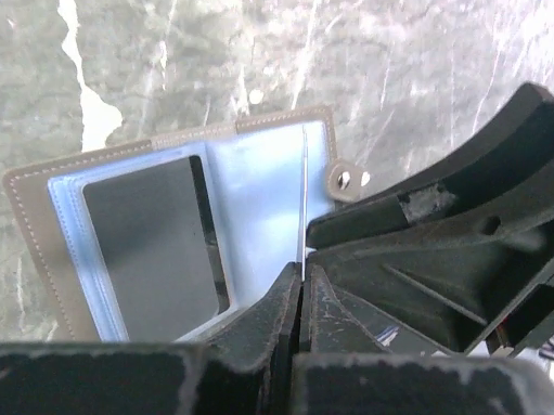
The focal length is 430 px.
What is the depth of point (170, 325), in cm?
20.5
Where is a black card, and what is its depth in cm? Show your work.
Pixel: (150, 215)
Opposite edges: (107, 268), (215, 238)
Span in pixels = √((215 − 107)² + (268 − 238)²) = 112 px
Real span ≈ 5.1 cm
Distance from the camera = focal length × real span ÷ span in pixels = 430 × 5.1 ÷ 112 = 19.6 cm
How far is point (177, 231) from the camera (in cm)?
19.7
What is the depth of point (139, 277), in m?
0.190
